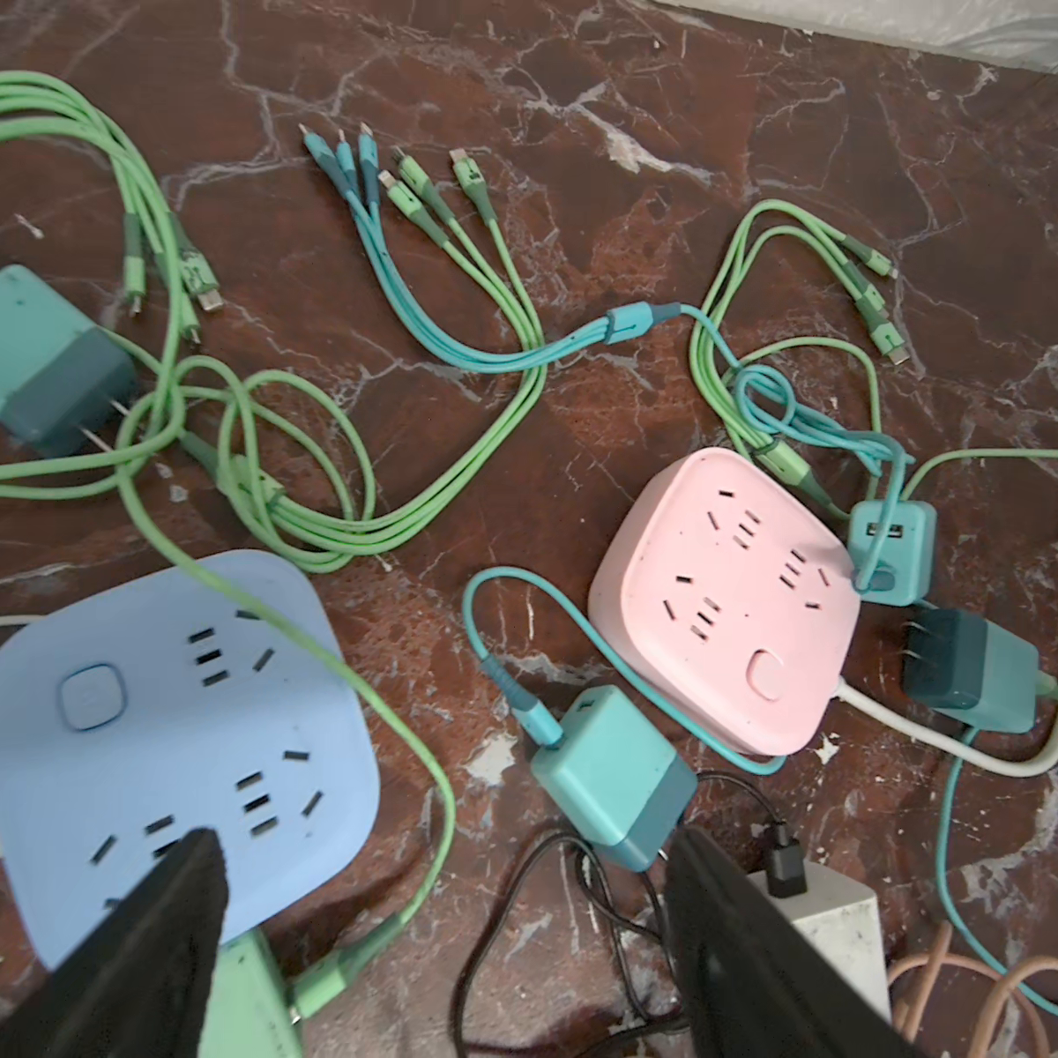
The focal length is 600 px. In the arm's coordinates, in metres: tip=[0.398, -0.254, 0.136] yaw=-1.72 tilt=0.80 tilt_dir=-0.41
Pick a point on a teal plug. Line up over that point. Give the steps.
Teal plug: at (611, 778)
Spot straight below the gripper: (360, 798)
Gap right in the picture ≈ 0.088 m
Gap up in the picture ≈ 0.002 m
Picture right, in the arm's axes = (cos(yaw), sin(yaw)) = (cos(-1.72), sin(-1.72)) = (-0.149, -0.989)
Picture up, in the arm's axes = (-sin(yaw), cos(yaw)) = (0.989, -0.149)
Move = gap right × picture right + gap up × picture up = 0.088 × (-0.149, -0.989) + 0.002 × (0.989, -0.149) = (-0.011, -0.087) m
Target = tip + move = (0.398, -0.254) + (-0.011, -0.087) = (0.387, -0.341) m
Distance to move = √((-0.011)² + (-0.087)²) = 0.088 m
Lined up already (within 0.02 m)? 0.088 ≥ 0.02, so no
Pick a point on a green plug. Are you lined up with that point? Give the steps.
Green plug: at (254, 999)
Spot straight below the gripper: (360, 798)
Gap right in the picture ≈ -0.027 m
Gap up in the picture ≈ -0.050 m
Picture right, in the arm's axes = (cos(yaw), sin(yaw)) = (cos(-1.72), sin(-1.72)) = (-0.149, -0.989)
Picture up, in the arm's axes = (-sin(yaw), cos(yaw)) = (0.989, -0.149)
Move = gap right × picture right + gap up × picture up = -0.027 × (-0.149, -0.989) + (-0.050) × (0.989, -0.149) = (-0.045, 0.034) m
Target = tip + move = (0.398, -0.254) + (-0.045, 0.034) = (0.353, -0.220) m
Distance to move = √((-0.045)² + 0.034²) = 0.056 m
Lined up (within 0.02 m)? 0.056 ≥ 0.02, so no
